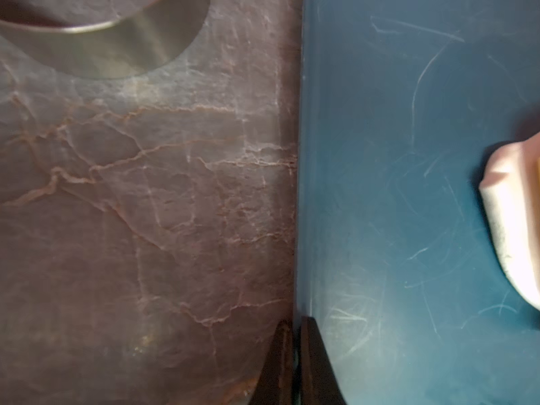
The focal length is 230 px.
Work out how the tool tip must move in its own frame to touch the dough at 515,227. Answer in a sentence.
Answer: Travel 103mm right, 29mm up and 28mm forward.
